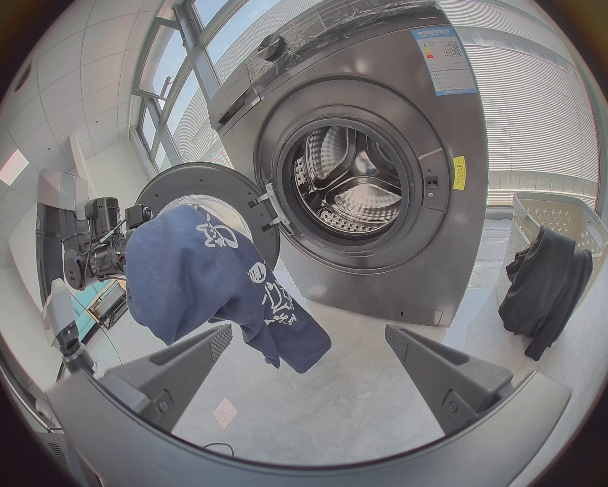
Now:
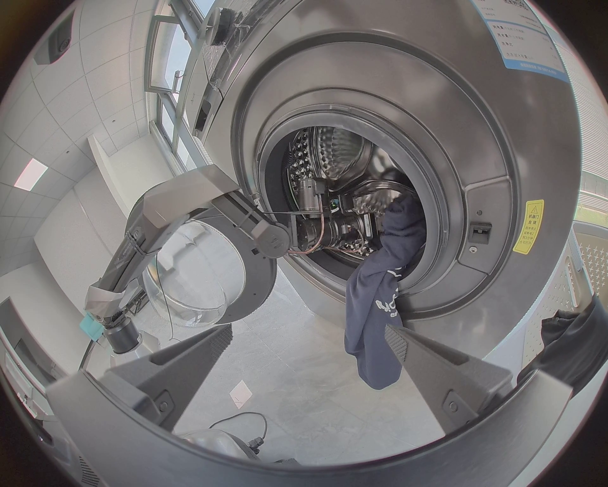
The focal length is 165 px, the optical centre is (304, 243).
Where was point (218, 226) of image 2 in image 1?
[235, 204]
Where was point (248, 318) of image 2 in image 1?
hidden
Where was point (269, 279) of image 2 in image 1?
[274, 256]
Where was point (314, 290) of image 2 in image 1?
[312, 268]
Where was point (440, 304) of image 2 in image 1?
[418, 245]
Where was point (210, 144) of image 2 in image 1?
[230, 137]
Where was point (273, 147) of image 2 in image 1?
[297, 139]
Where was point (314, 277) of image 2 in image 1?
[313, 253]
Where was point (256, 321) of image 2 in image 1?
hidden
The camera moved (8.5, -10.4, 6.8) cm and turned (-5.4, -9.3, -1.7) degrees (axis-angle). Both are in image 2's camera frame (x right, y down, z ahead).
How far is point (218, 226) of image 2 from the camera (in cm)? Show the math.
In image 1: (235, 204)
Lens distortion: small
With the camera's turn undone = (235, 204) rotated by (5.4, 9.3, 1.7) degrees = (265, 188)
Parallax in x = 265 - 218 = 47 px
Pixels from centre = 265 - 304 = -39 px
Depth = (focal length * move right - pixels from centre * move ahead) / parallax = (165 * 8.5 - (-39) * 6.8) / 47 = (1402.5 - (-265.2)) / 47 = 1667.7 / 47 = 35.5 cm
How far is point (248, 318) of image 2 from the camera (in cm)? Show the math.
In image 1: hidden, so can't triangulate
Depth ~ 81.3 cm
